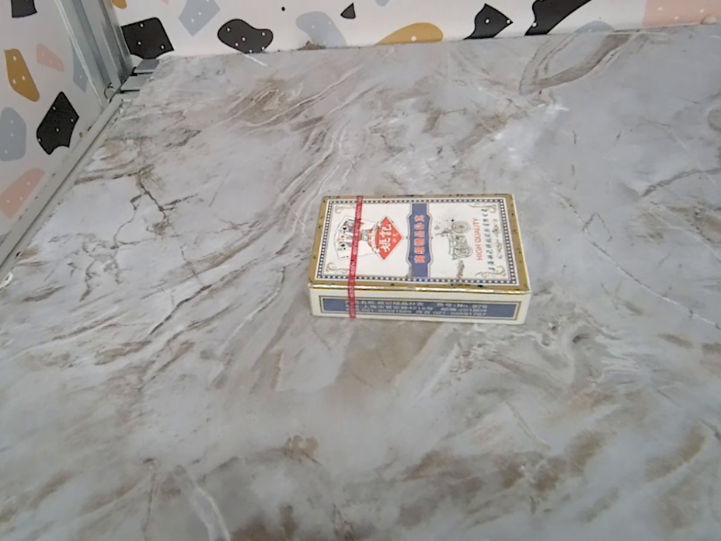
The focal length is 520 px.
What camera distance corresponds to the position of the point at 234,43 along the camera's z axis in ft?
1.511

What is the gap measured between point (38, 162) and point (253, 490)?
13.59 inches

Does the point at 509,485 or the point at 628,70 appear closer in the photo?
the point at 509,485

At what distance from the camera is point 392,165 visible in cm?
31.0

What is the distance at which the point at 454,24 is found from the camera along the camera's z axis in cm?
44.1

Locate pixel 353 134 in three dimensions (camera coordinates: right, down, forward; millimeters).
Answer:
(-7, -77, 334)

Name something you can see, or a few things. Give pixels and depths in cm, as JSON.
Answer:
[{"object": "printed card pack", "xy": [419, 256], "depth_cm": 23.3}]

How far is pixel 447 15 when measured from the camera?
0.437 m

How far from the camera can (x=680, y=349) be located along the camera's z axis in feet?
0.721

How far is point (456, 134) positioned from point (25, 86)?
0.325 m

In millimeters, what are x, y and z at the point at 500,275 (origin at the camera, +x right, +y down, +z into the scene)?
(53, 3, 223)

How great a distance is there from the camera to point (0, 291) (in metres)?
0.255

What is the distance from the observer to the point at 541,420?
20.0 cm

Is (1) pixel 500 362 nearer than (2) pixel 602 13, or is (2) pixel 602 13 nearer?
(1) pixel 500 362

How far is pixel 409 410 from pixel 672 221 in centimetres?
15.2

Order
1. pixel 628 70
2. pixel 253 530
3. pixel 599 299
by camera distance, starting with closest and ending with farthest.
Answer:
pixel 253 530 → pixel 599 299 → pixel 628 70

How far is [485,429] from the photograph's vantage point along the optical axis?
19.8cm

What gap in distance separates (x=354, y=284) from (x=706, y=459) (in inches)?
5.06
